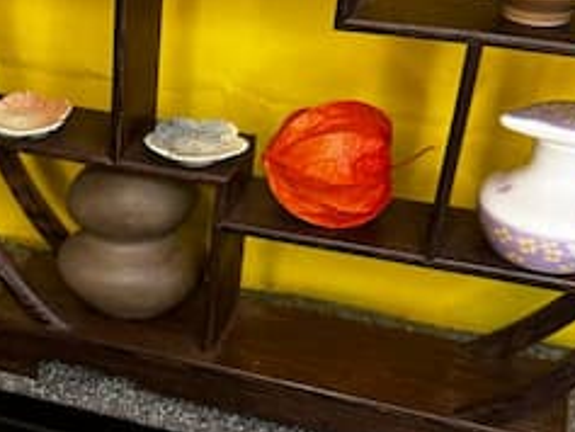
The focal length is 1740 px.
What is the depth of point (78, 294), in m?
0.769
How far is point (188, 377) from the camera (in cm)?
75.2
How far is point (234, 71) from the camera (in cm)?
79.9
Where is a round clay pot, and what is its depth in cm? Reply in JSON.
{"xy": [132, 243], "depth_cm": 75.0}
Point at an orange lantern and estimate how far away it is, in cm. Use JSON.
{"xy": [333, 163], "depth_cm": 69.3}
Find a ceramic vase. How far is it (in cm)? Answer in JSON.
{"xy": [556, 192], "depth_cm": 66.2}
